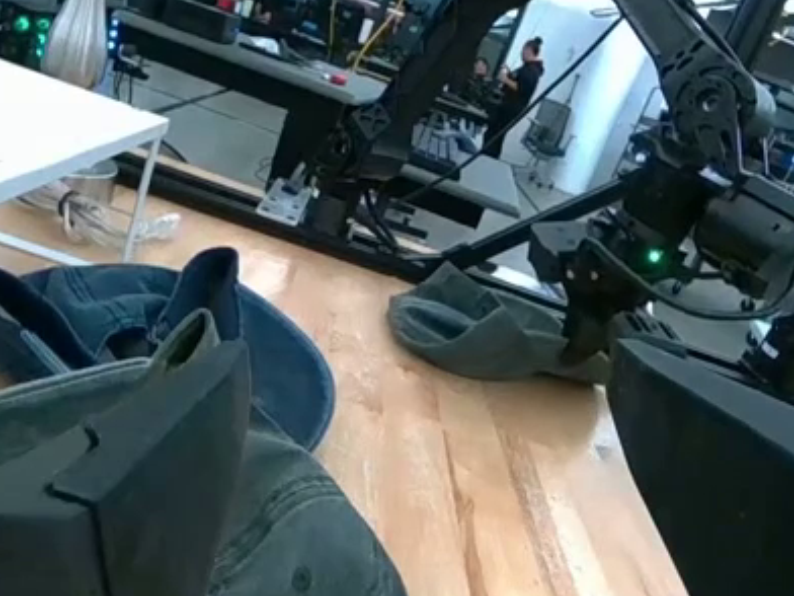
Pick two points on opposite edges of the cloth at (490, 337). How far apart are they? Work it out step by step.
Actual span ≈ 20.2 cm
Opposite edges: (399, 294), (586, 382)
Span in pixels = √((586 - 399)² + (382 - 294)²) = 207 px
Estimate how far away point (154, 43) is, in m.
1.170
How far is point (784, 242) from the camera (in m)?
0.444
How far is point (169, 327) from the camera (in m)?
0.453
